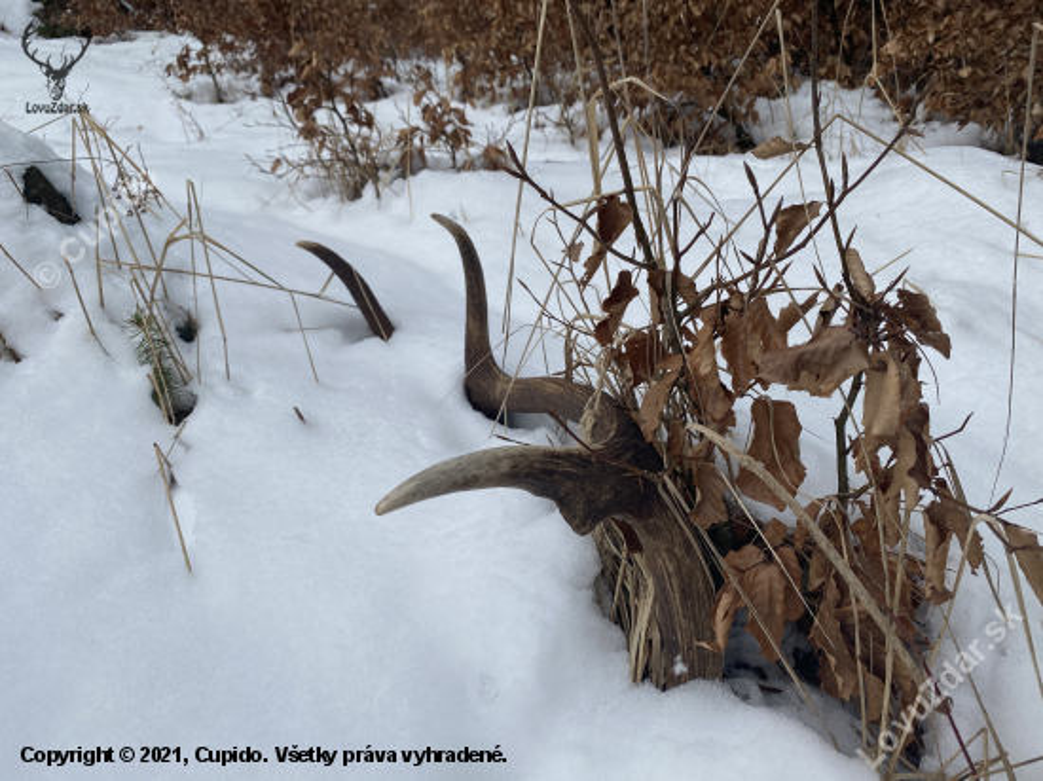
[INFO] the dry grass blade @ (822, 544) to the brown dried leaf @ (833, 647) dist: 4.0 inches.
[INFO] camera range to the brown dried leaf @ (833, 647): 19.2 inches.
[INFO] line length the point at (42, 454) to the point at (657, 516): 20.3 inches.
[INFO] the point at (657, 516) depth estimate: 20.5 inches.
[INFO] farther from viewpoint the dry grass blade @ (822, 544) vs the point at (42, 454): The point at (42, 454).
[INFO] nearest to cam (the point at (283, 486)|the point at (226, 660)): The point at (226, 660).
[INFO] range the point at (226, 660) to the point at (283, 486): 6.2 inches.
